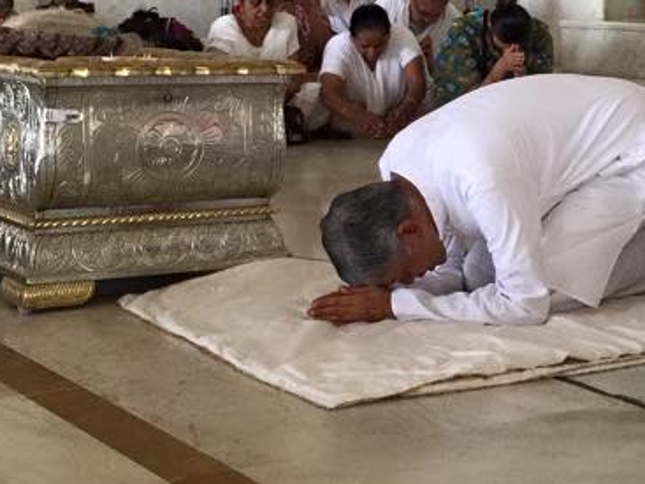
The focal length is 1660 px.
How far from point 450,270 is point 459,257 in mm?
41

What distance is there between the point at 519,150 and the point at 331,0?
17.2ft

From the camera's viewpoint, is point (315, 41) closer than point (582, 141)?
No

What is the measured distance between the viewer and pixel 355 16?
7.96 m

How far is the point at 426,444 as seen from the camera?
3.34 metres

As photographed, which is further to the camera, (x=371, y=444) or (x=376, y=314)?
(x=376, y=314)

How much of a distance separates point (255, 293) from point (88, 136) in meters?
0.63

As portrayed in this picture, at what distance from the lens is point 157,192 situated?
15.8 feet

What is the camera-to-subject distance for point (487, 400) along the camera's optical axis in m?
3.64

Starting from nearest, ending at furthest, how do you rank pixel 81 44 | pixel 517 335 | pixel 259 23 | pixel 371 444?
pixel 371 444, pixel 517 335, pixel 81 44, pixel 259 23

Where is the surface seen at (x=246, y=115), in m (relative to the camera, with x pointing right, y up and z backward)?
(-0.22, 0.37, -4.87)

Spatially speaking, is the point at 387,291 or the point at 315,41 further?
the point at 315,41

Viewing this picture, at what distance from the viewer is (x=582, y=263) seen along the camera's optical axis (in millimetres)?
4186

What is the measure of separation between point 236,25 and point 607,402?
16.5 ft

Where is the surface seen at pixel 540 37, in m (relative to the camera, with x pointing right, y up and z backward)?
(1.06, 0.99, -8.04)

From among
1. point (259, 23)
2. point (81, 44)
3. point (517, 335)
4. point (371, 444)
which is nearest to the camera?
point (371, 444)

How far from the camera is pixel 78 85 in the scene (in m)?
4.59

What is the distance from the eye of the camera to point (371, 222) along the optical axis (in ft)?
12.9

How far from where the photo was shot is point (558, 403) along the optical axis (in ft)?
11.8

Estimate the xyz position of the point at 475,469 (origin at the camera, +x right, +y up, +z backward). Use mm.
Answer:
(290, -429, -3163)

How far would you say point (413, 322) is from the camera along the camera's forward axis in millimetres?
4179

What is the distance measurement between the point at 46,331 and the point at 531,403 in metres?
1.50

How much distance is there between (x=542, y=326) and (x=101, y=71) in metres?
1.41
